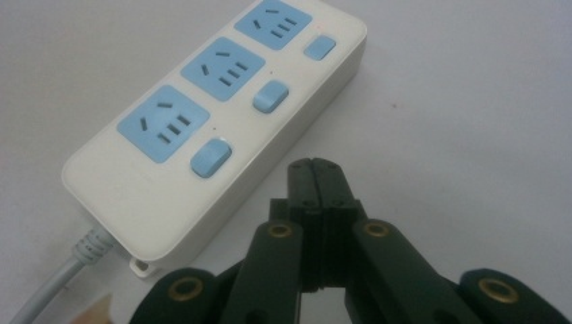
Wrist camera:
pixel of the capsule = Not found.
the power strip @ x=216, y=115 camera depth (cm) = 14
